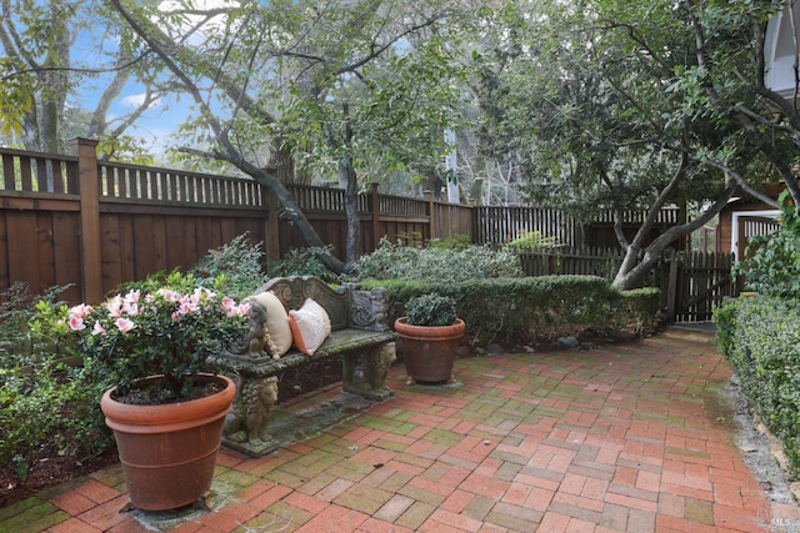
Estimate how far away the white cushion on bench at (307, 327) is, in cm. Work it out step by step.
Endpoints: (324, 309), (294, 344)
Real size ≈ 30.8 cm
Apparent size = √((324 − 294)² + (344 − 309)²) = 46 px
Focal length ≈ 480 px
Depth = focal length × real size ÷ apparent size = 480 × 30.8 ÷ 46 = 321.4 cm
